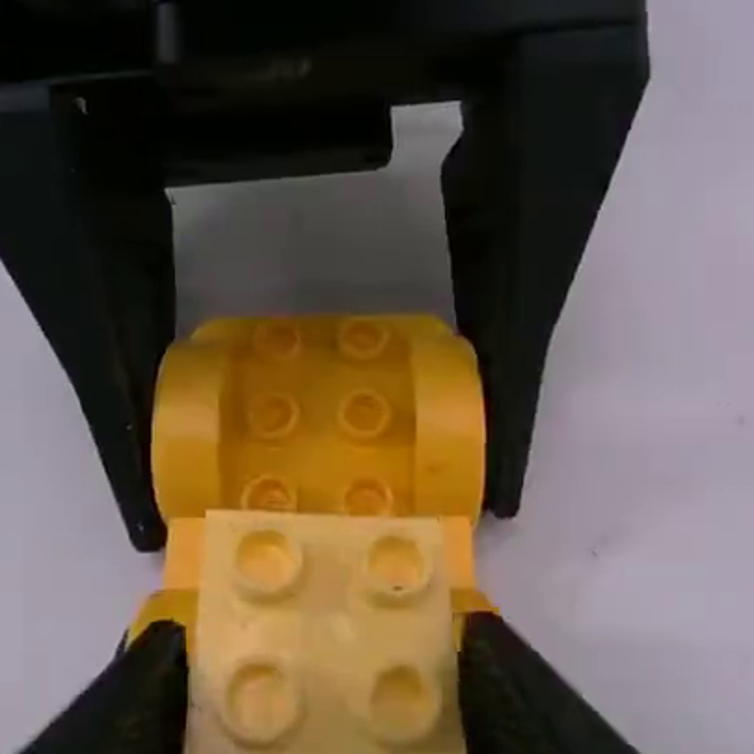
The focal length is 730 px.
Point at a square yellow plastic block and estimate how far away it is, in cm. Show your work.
Pixel: (323, 717)
Opposite edges: (192, 671), (455, 671)
Size in pixels = 455 - 192 = 263 px
True size ~ 3.1 cm
Depth = focal length * true size / size in pixels = 730 * 3.1 / 263 = 8.6 cm
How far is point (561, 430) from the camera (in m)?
0.153
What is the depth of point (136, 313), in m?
0.129
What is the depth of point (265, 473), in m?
0.126
